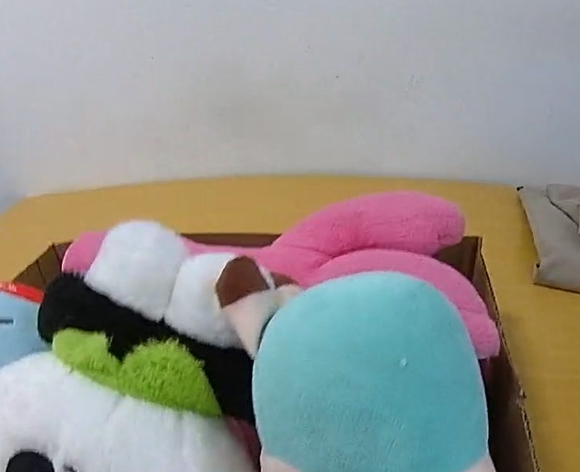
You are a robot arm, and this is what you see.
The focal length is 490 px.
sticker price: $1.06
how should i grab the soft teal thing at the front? squeeze it gently, it's soft
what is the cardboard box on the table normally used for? storing or carrying things
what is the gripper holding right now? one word nothing
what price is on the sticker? the sticker price is $1.06.
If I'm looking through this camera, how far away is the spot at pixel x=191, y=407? 8.3 inches
